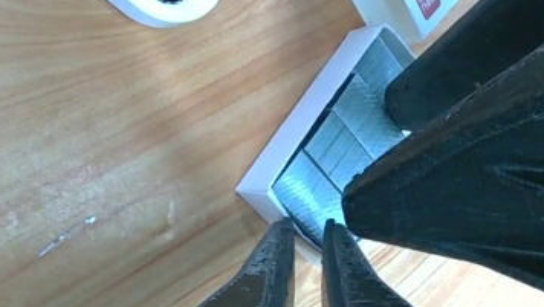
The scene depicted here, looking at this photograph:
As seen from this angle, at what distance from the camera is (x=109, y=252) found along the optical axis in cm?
13.4

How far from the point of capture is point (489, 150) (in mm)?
110

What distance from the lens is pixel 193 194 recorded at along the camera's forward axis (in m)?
0.146

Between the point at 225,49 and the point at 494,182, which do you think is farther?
the point at 225,49

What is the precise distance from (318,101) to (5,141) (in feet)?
0.228

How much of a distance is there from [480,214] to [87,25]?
3.33 inches

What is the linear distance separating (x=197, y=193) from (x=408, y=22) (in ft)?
0.228

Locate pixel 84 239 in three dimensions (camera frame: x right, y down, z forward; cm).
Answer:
(-3.6, 1.7, 13.2)

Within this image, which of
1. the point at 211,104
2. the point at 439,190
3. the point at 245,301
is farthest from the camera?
the point at 211,104

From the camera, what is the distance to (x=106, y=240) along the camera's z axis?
0.440ft

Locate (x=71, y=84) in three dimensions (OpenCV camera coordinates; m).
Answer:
(-0.039, -0.013, 0.131)

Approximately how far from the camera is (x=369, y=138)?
160 millimetres

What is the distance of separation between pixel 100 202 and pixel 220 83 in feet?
0.125

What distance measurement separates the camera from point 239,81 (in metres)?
0.154

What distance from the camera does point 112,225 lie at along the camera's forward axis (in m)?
0.135

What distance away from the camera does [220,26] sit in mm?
151

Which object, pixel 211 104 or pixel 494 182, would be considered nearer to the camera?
pixel 494 182

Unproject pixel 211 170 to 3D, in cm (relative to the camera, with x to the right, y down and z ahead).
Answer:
(-1.3, 0.4, 14.9)

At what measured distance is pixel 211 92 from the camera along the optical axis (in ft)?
0.489

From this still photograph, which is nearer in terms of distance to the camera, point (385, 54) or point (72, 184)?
point (72, 184)

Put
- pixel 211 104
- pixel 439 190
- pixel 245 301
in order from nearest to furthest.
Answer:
pixel 245 301 < pixel 439 190 < pixel 211 104

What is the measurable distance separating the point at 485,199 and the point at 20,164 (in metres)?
0.086

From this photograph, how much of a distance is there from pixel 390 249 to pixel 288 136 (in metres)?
0.050
